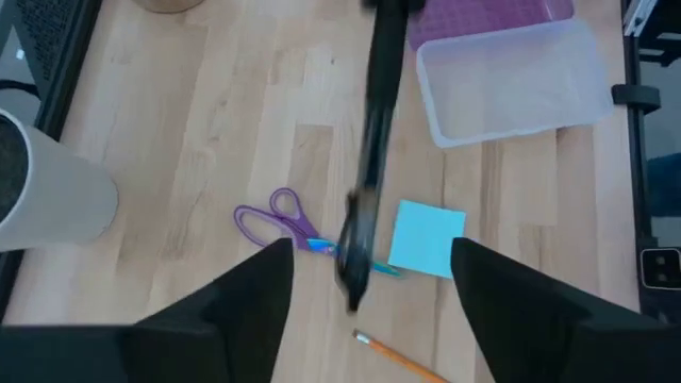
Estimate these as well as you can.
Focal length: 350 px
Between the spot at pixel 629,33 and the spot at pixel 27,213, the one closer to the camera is the spot at pixel 27,213.
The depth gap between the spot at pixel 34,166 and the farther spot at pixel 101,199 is 10 centimeters.
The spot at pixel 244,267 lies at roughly 8 centimeters from the camera.
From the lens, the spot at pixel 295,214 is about 41 centimeters away.
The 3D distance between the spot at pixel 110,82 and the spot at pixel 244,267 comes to 50 centimeters.
